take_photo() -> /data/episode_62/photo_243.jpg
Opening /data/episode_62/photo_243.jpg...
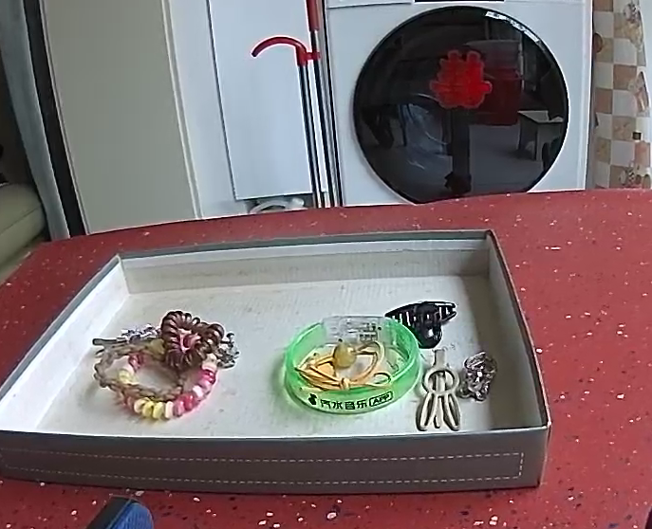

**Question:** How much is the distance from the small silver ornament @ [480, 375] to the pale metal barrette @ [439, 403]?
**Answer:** ~0.028 m

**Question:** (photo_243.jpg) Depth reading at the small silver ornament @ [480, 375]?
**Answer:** ~0.299 m

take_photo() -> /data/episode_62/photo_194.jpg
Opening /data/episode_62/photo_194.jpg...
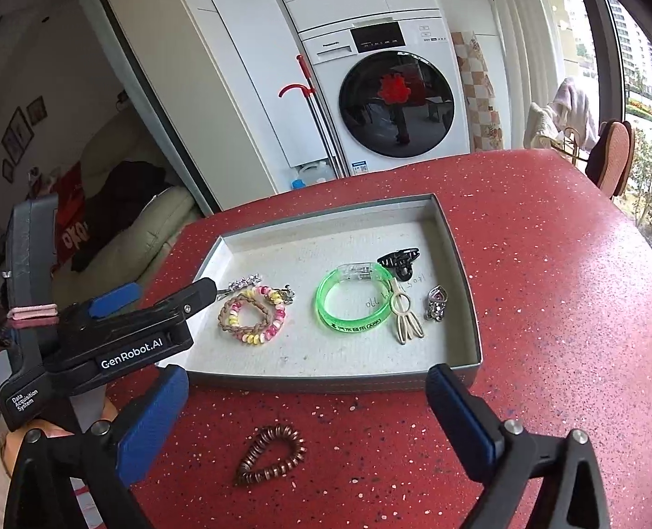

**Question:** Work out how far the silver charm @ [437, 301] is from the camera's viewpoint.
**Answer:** ~0.228 m

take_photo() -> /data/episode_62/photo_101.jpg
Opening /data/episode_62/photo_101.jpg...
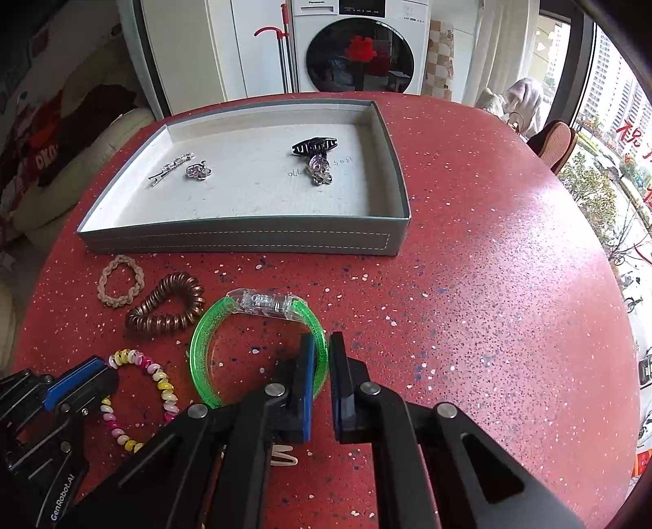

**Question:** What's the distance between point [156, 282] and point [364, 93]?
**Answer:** ~0.432 m

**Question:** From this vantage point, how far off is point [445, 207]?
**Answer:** ~0.191 m

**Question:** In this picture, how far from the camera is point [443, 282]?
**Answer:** ~0.154 m

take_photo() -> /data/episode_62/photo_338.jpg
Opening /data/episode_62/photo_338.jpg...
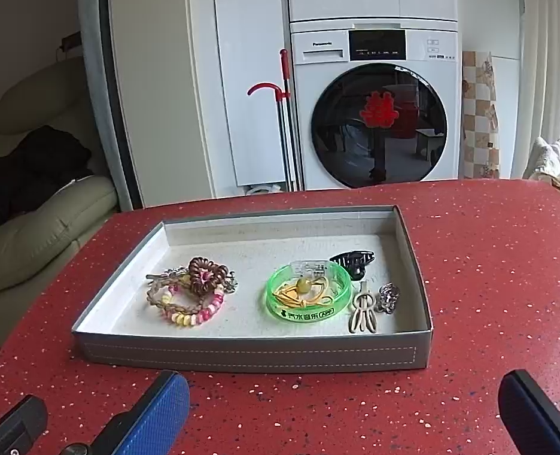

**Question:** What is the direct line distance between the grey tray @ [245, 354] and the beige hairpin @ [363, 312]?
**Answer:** ~0.104 m

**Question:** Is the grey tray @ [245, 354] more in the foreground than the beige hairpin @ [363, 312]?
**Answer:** yep

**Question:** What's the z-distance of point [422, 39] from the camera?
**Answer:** ~1.101 m

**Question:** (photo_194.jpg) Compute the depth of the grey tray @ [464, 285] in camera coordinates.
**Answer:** ~0.207 m

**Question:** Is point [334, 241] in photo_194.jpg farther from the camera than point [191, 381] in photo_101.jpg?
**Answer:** yep

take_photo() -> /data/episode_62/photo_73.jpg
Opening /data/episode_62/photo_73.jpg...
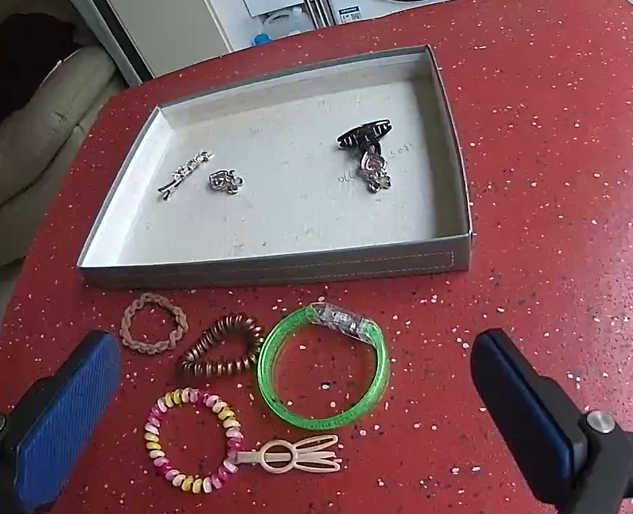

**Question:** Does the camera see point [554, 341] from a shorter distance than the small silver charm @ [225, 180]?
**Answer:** yep

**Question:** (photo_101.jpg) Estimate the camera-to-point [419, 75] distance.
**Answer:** ~0.840 m

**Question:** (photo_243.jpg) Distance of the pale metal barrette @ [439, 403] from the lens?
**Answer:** ~0.290 m

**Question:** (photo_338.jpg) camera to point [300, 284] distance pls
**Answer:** ~0.324 m

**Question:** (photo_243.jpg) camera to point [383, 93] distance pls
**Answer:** ~1.282 m

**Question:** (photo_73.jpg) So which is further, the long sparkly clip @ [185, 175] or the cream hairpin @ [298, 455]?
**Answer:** the long sparkly clip

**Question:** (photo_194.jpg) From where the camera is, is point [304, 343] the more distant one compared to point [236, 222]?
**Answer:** nope

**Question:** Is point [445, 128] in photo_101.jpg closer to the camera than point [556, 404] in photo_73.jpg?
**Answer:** nope

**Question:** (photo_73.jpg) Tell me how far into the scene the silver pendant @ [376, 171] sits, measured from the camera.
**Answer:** ~0.294 m

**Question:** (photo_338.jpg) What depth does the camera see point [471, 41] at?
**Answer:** ~1.195 m

